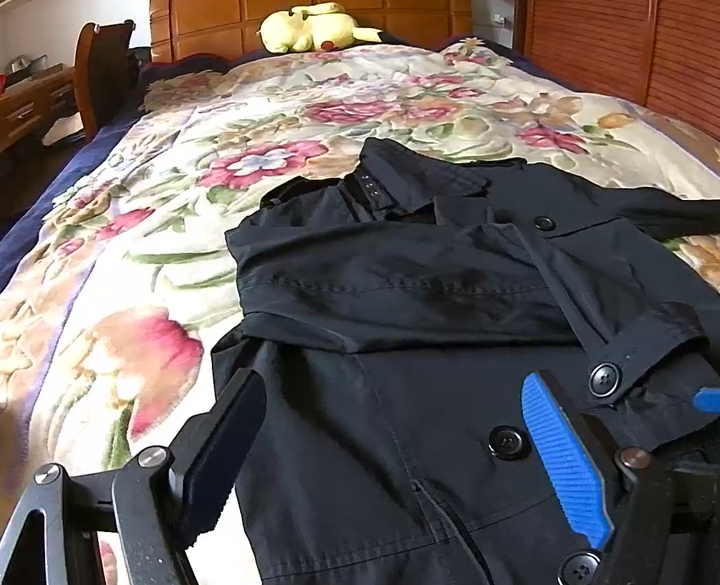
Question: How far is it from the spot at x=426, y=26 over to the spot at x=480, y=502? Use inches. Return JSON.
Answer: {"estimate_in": 69.9}

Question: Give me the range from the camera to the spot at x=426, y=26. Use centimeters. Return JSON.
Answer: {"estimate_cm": 143.9}

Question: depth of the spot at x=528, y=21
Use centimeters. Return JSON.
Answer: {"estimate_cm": 121.8}

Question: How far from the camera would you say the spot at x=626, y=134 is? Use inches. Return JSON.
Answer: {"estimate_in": 23.7}

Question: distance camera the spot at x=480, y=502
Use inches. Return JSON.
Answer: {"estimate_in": 7.3}

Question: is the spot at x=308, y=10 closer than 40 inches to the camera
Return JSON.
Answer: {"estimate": false}

